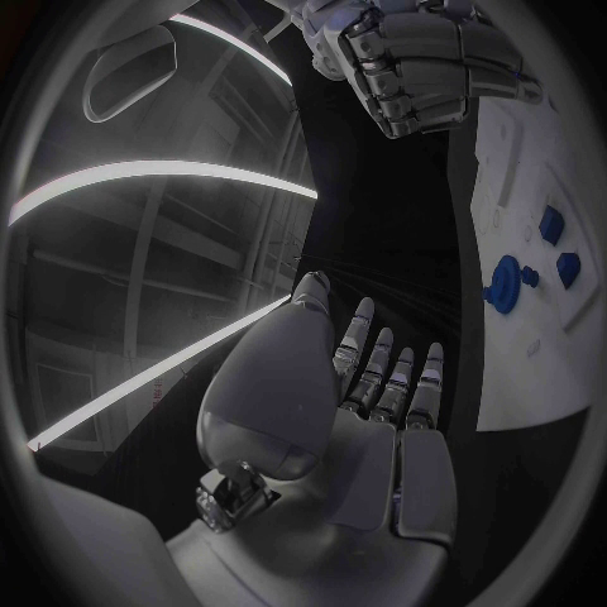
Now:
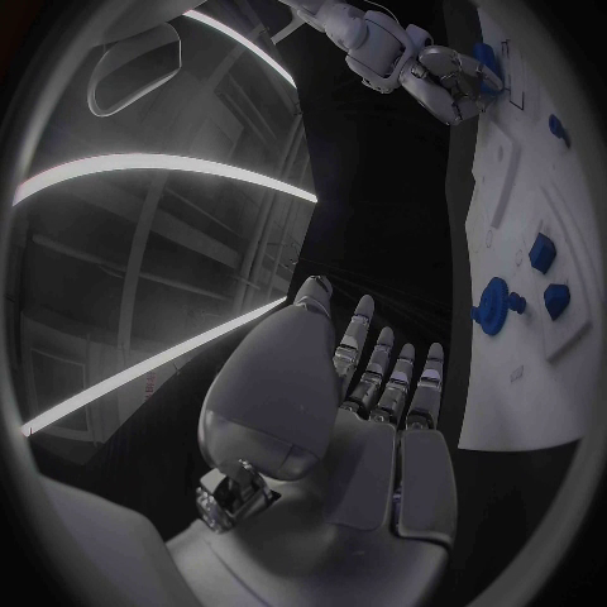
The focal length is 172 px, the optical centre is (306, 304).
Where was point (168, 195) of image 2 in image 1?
[168, 200]
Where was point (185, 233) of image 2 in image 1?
[186, 237]
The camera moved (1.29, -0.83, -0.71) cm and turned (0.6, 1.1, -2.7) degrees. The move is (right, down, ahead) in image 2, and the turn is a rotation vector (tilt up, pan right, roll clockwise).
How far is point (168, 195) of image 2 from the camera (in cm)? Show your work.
Match in image 1: (168, 200)
Lens distortion: too large to triangulate
Depth ≈ 155.6 cm
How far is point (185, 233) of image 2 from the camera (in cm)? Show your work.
Match in image 1: (186, 237)
Lens distortion: too large to triangulate
Depth ≈ 180.6 cm
